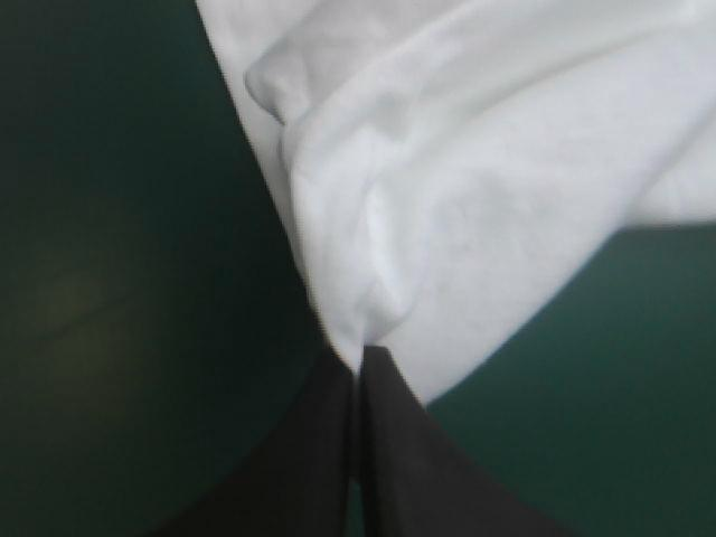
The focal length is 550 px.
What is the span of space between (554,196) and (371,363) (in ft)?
0.30

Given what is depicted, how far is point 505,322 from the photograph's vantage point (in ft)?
0.55

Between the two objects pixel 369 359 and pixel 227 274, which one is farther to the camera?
pixel 227 274

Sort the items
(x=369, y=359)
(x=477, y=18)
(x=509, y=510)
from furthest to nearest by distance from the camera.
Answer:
(x=477, y=18) → (x=369, y=359) → (x=509, y=510)

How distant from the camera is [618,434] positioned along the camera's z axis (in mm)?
198

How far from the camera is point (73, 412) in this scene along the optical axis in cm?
18.1

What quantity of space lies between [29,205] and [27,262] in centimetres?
1.8

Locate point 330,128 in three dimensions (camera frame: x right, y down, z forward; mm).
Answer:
(-6, -32, 156)

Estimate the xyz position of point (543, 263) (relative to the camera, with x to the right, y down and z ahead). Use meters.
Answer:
(0.058, 0.007, 0.169)

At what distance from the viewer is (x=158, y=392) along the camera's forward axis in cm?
18.2

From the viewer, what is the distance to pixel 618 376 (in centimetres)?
19.5

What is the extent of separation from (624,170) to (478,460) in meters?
0.11

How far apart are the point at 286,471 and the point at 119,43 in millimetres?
144

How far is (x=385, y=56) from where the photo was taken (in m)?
0.16

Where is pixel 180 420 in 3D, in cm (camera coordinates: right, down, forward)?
(-5.7, 5.9, 18.4)

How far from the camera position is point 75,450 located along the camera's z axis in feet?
0.60

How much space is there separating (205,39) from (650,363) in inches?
7.19

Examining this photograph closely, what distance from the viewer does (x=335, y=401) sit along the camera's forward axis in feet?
0.30

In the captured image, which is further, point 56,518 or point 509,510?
point 56,518

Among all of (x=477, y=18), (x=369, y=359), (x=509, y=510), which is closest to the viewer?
(x=509, y=510)

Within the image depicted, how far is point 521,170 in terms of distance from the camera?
0.17m

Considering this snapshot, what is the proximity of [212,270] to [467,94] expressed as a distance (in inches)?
3.81
